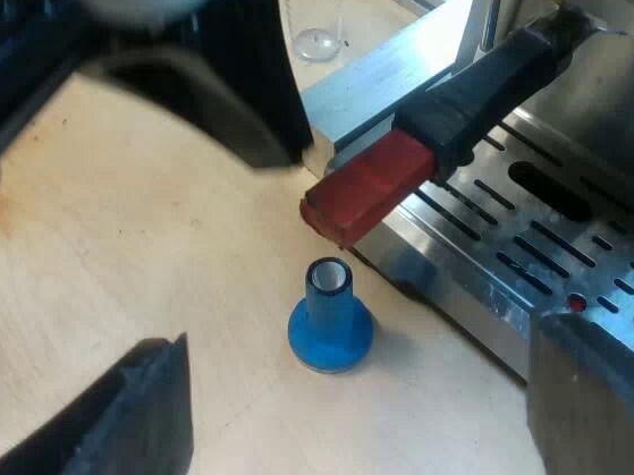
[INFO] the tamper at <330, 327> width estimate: 0.05 meters
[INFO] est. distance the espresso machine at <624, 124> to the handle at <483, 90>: 0.18 meters
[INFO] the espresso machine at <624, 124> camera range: 0.40 meters
